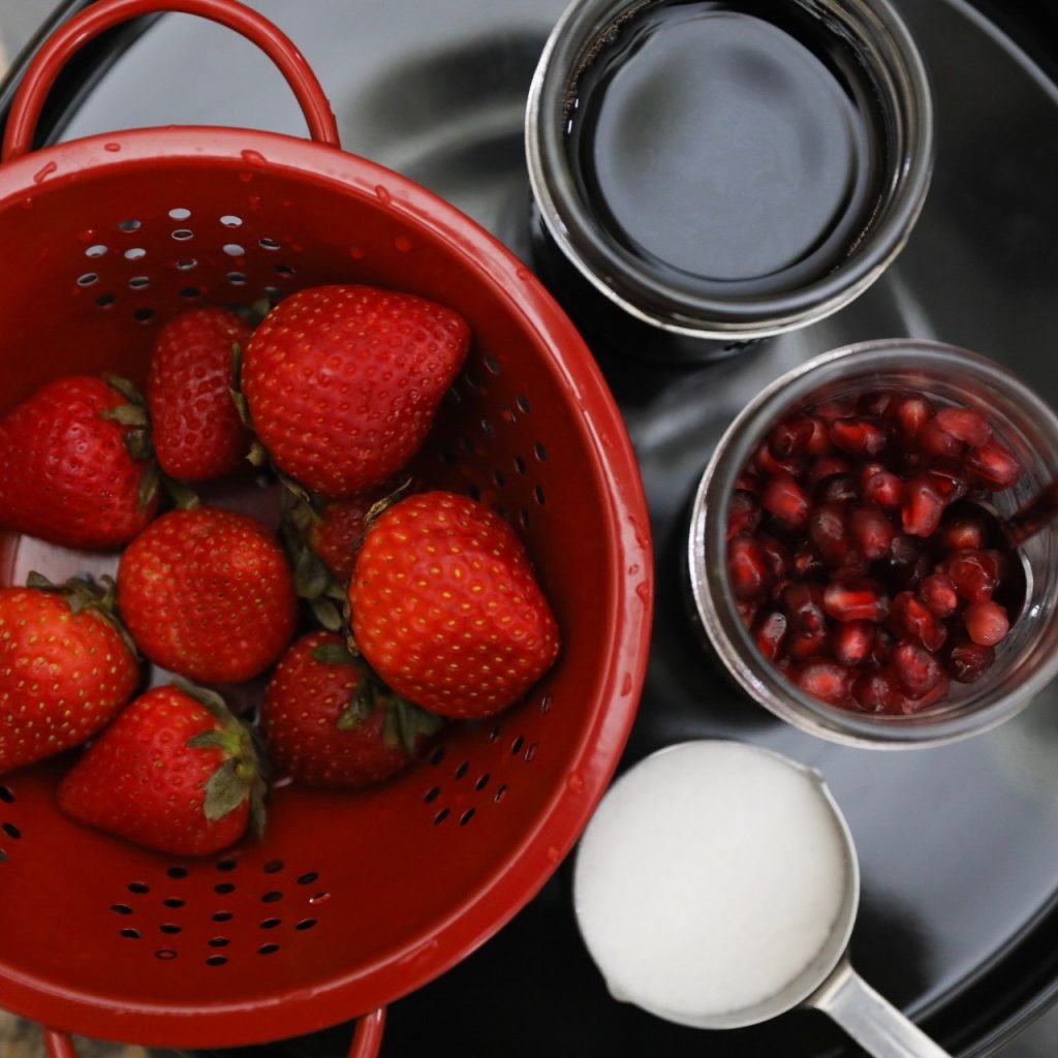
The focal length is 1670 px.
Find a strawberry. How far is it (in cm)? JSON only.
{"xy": [450, 607], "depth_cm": 27.3}
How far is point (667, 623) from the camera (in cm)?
33.0
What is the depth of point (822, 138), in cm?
30.8
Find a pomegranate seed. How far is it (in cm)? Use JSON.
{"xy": [854, 600], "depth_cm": 29.1}
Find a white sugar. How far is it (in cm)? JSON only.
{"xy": [708, 878], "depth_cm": 32.5}
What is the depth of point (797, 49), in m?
0.31
